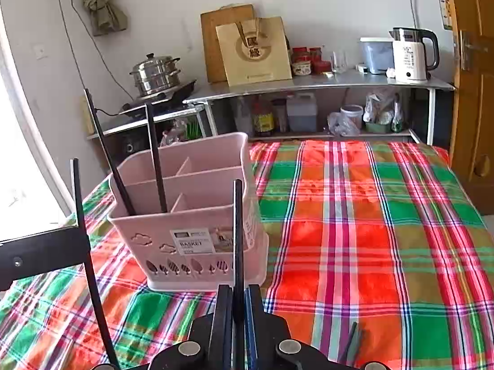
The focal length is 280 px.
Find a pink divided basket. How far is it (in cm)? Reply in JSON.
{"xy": [181, 248], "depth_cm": 27.0}
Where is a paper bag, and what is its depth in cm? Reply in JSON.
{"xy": [253, 46], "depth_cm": 108.0}
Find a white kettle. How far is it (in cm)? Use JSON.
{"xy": [410, 50], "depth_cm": 75.0}
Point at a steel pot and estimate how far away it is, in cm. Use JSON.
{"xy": [156, 74], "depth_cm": 122.4}
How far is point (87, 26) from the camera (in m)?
1.16
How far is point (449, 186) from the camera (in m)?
0.34
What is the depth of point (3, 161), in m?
2.63
